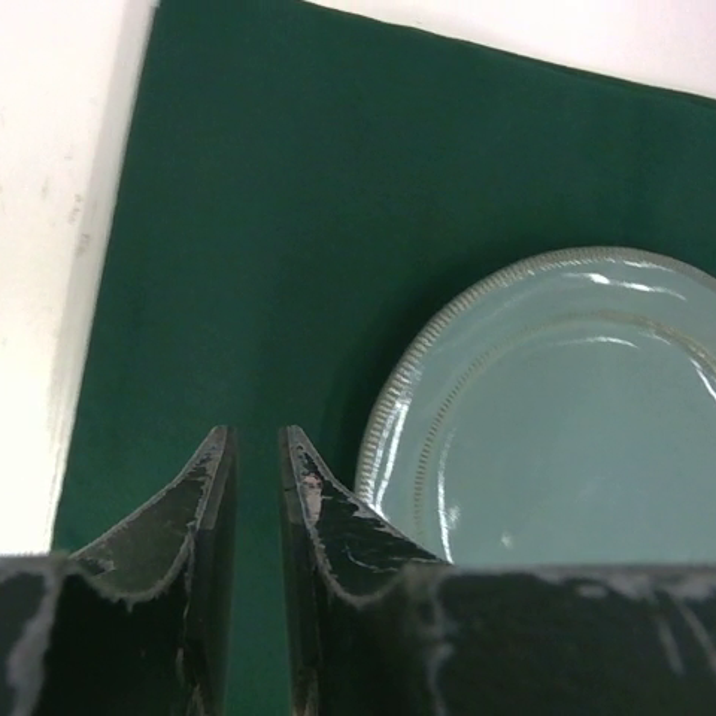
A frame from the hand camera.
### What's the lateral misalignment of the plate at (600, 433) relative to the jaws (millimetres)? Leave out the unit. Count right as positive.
152

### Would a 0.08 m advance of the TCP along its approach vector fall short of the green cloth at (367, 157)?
Yes.

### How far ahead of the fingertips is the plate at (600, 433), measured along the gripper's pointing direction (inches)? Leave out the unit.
3.0

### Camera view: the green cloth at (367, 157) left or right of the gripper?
right

